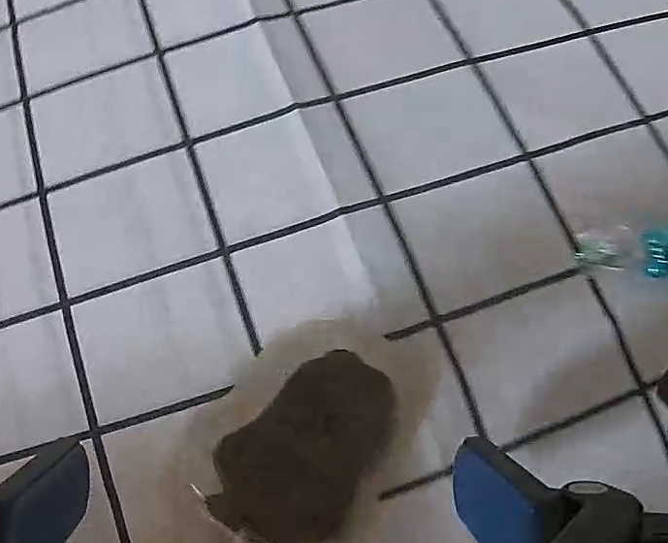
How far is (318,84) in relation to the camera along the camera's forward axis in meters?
0.217

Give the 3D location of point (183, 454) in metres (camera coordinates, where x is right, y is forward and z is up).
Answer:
(-0.037, 0.174, -0.045)

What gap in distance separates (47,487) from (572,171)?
0.544 feet

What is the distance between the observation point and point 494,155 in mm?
209

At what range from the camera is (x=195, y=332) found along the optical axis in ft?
0.611

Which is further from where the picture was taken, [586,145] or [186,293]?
[586,145]

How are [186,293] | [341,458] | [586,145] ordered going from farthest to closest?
[586,145], [186,293], [341,458]

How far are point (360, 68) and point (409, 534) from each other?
0.138 m

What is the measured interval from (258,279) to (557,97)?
0.111 metres

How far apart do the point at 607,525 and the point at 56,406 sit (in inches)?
5.51

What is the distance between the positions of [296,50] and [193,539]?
0.486 feet

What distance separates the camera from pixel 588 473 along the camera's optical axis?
6.81 inches

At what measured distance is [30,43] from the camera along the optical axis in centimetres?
22.5

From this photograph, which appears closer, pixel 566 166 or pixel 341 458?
pixel 341 458

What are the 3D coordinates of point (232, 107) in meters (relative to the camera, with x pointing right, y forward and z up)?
(-0.030, 0.214, 0.050)

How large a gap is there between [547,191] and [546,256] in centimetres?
2.1

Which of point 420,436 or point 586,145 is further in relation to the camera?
point 586,145

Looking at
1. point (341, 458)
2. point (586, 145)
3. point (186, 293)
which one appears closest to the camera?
point (341, 458)

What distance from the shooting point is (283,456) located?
16.7 centimetres

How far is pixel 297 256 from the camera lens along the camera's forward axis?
0.639 feet

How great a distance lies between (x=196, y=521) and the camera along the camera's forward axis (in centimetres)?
16.7

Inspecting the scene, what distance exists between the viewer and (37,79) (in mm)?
219

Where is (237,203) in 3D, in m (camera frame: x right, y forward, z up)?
(-0.027, 0.201, 0.019)
